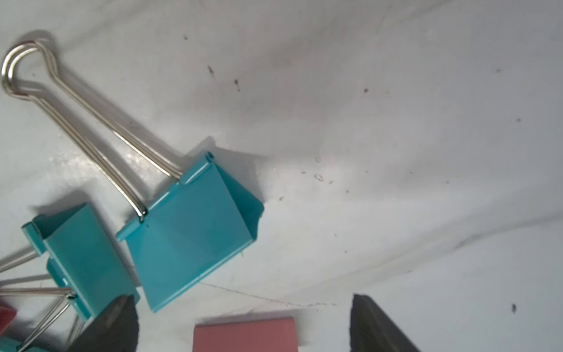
Q: Which is the closer of the two, point <547, 85> or point <487, 216>? Tell me briefly.
A: Should be point <547, 85>.
Q: What's the range from the camera to point <484, 213>? Tell me briefly.
A: Roughly 124 mm from the viewpoint.
Q: Would you say point <401, 60> sits under 53 mm away from the camera? (Y/N)
A: N
Q: Estimate the real-world distance between point <547, 85> and point <484, 213>. Tell me briefly.
A: About 45 mm.
